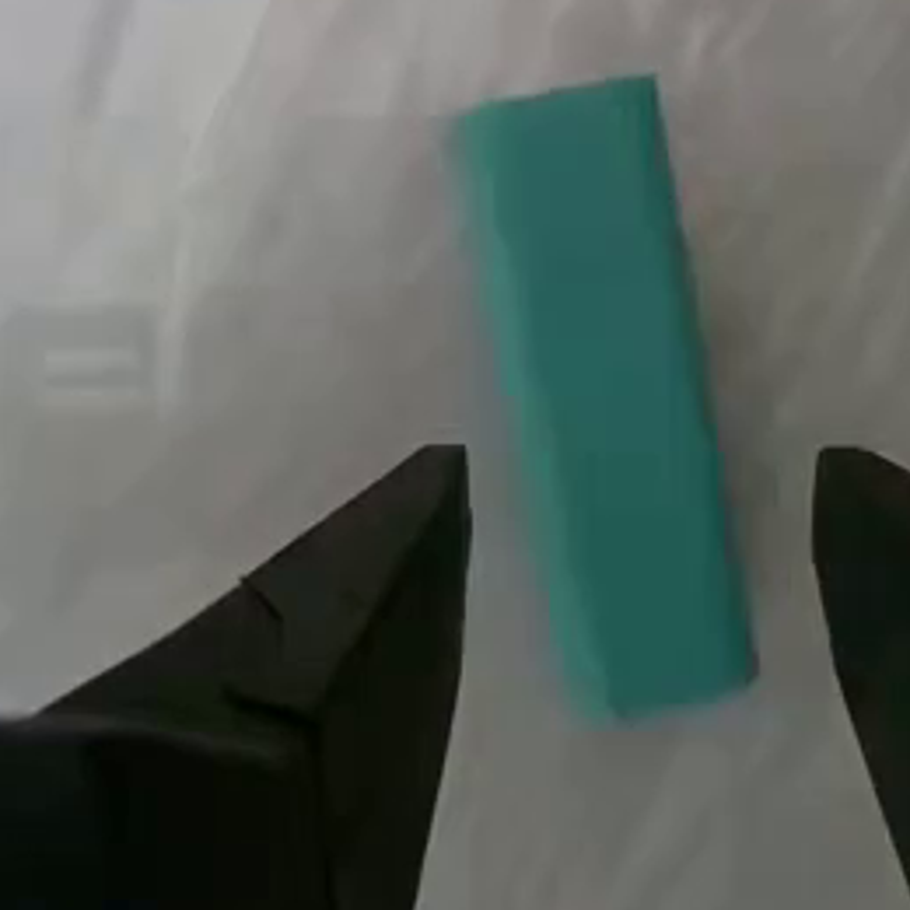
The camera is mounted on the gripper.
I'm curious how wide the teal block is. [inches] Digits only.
0.9

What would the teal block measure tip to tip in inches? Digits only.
2.9

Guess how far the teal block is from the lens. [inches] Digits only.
5.2

